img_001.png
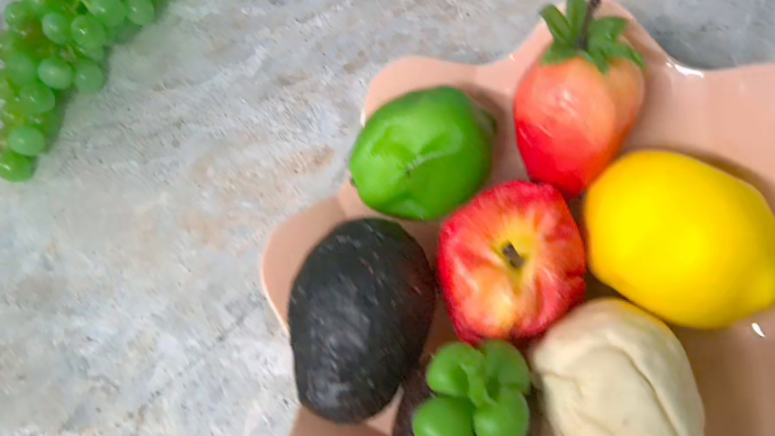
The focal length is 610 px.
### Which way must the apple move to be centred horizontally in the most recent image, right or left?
left

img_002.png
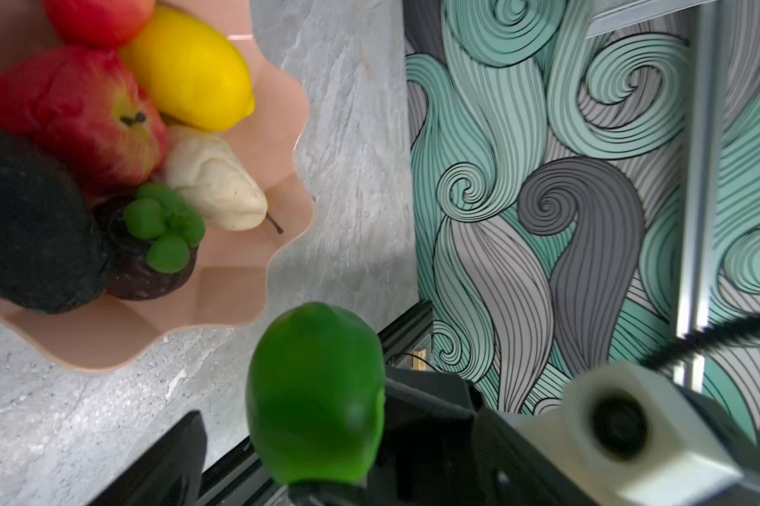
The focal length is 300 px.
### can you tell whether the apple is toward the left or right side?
left

